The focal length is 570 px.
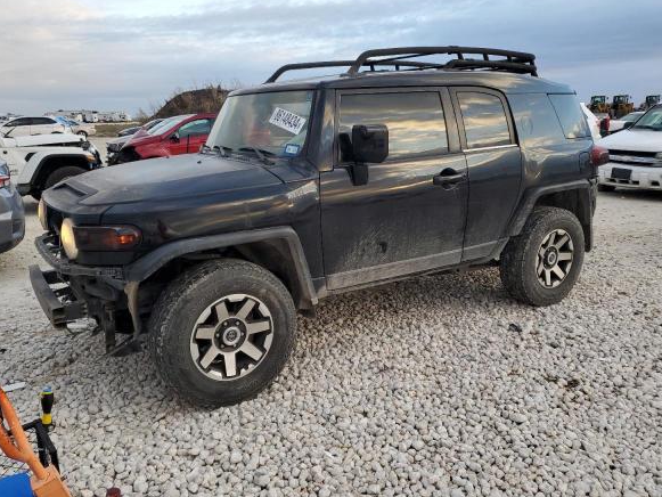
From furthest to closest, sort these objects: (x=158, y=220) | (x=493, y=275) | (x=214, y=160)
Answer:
1. (x=493, y=275)
2. (x=214, y=160)
3. (x=158, y=220)

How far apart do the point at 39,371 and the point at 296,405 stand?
1.86m

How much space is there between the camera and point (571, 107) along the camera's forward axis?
490 centimetres

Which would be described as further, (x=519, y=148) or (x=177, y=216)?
(x=519, y=148)

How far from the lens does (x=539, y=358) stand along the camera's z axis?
3956mm

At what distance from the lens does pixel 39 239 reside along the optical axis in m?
3.83

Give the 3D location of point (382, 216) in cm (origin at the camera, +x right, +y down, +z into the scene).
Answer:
(34, -22, 378)

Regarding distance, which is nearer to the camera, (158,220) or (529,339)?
(158,220)

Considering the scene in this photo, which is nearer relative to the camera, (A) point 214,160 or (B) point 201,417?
(B) point 201,417

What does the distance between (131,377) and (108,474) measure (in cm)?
99

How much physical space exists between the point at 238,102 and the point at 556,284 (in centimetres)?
301

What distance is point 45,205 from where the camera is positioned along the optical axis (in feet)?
12.1

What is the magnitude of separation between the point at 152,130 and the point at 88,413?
36.0 ft

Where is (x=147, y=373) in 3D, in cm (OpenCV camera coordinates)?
(-123, 84, 381)

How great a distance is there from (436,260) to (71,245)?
96.9 inches

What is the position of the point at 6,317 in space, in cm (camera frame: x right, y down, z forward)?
(-284, 60, 494)

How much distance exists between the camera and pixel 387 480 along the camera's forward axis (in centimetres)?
276

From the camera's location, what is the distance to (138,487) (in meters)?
2.73

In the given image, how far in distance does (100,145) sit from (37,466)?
3080 cm

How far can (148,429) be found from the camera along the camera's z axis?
3.21m

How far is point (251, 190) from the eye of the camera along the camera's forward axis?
10.9ft

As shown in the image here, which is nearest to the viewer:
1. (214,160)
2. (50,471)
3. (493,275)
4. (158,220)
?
(50,471)

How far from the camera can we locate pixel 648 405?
337cm
